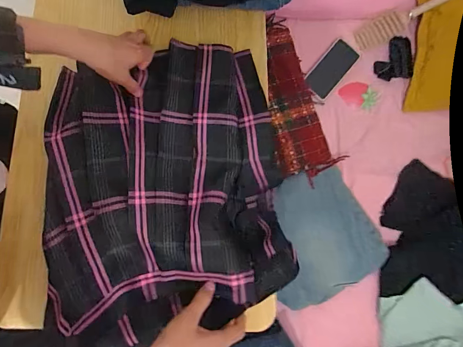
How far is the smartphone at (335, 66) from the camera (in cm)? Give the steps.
Edges: (351, 46), (311, 93)
Physical size across the view ≈ 16.2 cm
Apparent size = √((351 - 311)² + (93 - 46)²) = 62 px
Focal length ≈ 330 px
Distance = focal length · physical size / apparent size = 330 · 16.2 / 62 = 86.2 cm
